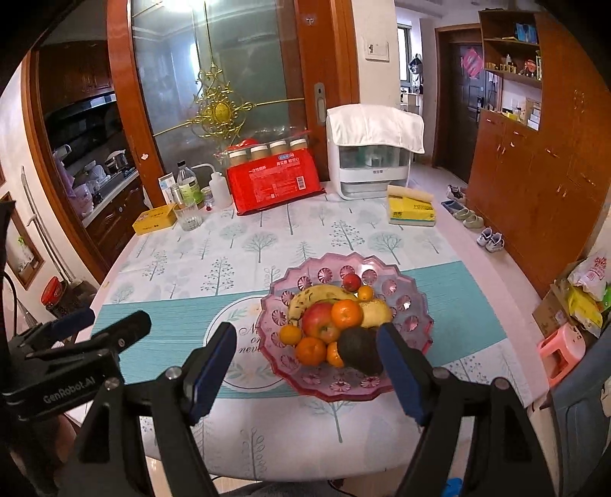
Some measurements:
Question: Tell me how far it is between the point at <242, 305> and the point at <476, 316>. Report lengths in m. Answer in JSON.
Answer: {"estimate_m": 0.487}

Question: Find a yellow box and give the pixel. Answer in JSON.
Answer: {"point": [155, 224]}

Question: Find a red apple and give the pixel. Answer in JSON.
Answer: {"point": [321, 321]}

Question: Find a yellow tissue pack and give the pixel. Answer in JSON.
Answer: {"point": [411, 210]}

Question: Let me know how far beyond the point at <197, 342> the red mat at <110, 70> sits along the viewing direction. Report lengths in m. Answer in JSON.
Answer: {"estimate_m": null}

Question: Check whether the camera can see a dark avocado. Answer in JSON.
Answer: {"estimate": true}

